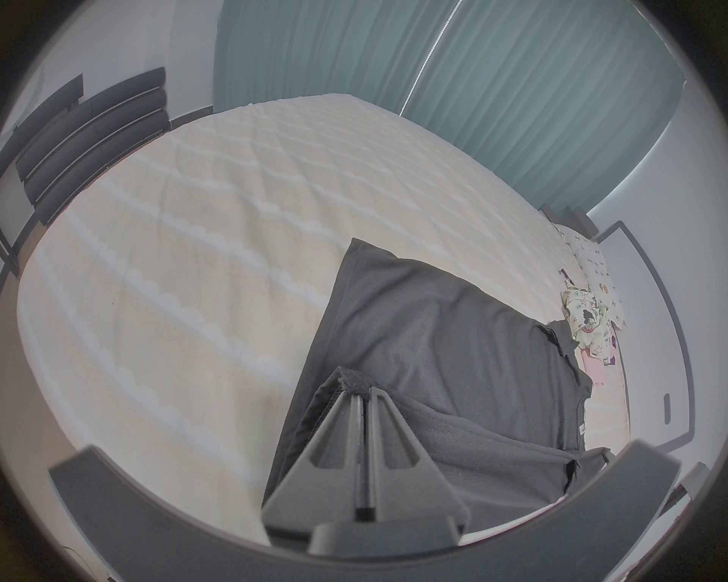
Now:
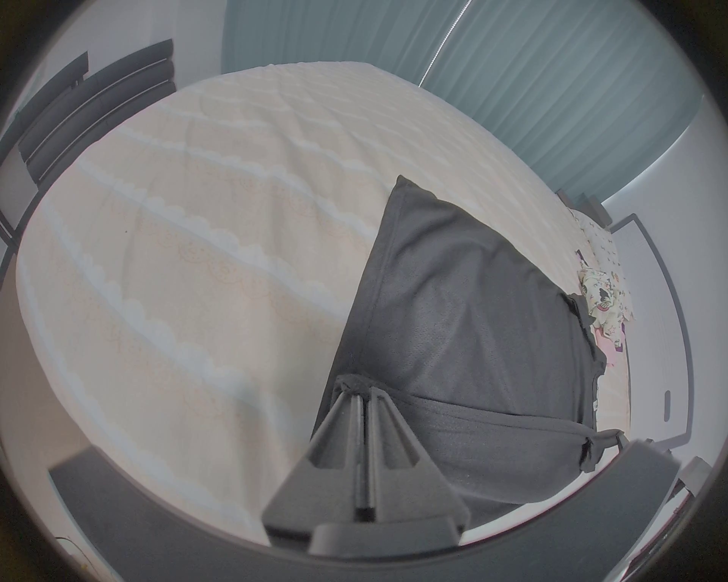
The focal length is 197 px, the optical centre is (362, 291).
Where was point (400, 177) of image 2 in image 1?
[354, 240]
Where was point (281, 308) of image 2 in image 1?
[239, 381]
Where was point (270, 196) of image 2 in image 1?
[230, 272]
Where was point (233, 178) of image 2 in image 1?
[199, 252]
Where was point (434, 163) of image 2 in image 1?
[399, 208]
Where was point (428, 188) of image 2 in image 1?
[385, 243]
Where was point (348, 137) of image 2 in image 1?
[311, 193]
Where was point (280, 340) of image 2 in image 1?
[239, 408]
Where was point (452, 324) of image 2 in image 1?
[397, 387]
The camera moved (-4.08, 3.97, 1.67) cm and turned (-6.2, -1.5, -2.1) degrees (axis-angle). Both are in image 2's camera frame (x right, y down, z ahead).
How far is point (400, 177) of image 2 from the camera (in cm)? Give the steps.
Same point in image 1: (354, 240)
Lens distortion: too large to triangulate
Estimated depth ~ 18.7 cm
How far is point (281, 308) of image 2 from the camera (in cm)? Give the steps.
Same point in image 1: (239, 381)
Lens distortion: too large to triangulate
Estimated depth ~ 11.9 cm
